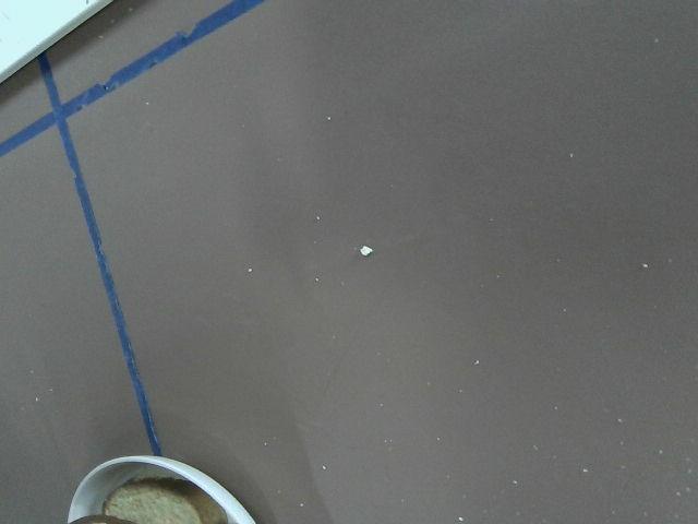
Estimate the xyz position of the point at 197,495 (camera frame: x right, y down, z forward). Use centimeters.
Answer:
(-10.5, 16.1, 34.7)

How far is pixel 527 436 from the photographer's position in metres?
0.266

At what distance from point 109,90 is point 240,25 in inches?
4.54

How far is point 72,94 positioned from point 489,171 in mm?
304

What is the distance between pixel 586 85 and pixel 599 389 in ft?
0.478

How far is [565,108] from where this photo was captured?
0.779 feet

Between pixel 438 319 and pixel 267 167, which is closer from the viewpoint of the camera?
pixel 438 319

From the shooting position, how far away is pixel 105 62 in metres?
0.349

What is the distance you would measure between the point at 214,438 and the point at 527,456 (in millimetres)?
210

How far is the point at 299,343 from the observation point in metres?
0.316

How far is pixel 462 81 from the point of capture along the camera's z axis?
0.836 feet

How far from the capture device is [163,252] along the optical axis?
1.154 ft

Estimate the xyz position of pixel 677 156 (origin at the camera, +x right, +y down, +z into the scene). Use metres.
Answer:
(0.145, -0.046, 0.222)

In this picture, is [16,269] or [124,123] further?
[16,269]

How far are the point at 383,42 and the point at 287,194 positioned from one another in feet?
0.333

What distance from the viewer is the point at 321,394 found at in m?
0.315

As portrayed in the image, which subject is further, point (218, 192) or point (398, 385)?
point (218, 192)

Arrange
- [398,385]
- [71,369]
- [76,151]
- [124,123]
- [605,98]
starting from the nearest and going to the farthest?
[605,98] < [398,385] < [124,123] < [76,151] < [71,369]

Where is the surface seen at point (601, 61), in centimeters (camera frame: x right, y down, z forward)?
(11.4, -9.0, 22.9)

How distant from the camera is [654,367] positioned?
237 millimetres

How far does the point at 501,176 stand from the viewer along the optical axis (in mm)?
253

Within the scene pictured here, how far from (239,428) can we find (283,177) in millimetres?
173

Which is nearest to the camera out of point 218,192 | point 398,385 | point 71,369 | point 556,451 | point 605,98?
point 605,98
